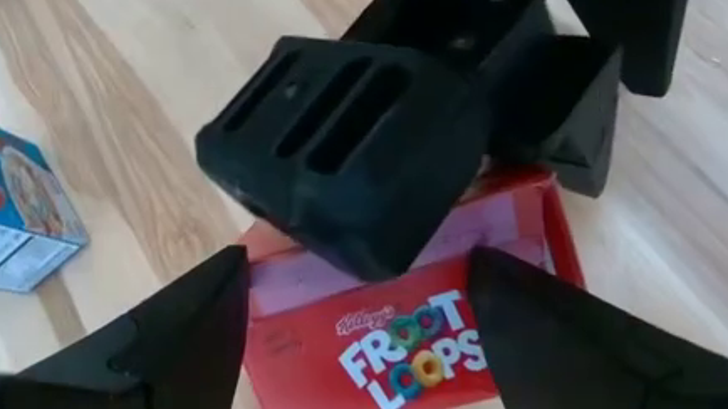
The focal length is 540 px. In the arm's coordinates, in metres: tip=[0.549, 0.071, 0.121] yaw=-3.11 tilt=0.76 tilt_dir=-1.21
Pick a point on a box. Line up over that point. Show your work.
Box: pixel (364, 359)
Where the gripper would land: (362, 271)
Gap right in the picture ≈ -0.002 m
Gap up in the picture ≈ -0.017 m
Picture right, in the arm's axes = (cos(yaw), sin(yaw)) = (cos(-3.11), sin(-3.11)) = (-1.000, -0.032)
Picture up, in the arm's axes = (-sin(yaw), cos(yaw)) = (0.032, -1.000)
Move = gap right · picture right + gap up · picture up = -0.002 · (-1.000, -0.032) + (-0.017) · (0.032, -1.000) = (0.001, 0.017) m
Target = tip + move = (0.549, 0.071) + (0.001, 0.017) = (0.550, 0.088) m
Distance to move = √(0.001² + 0.017²) = 0.017 m
Already lined up (within 0.02 m)? 0.017 < 0.02, so yes
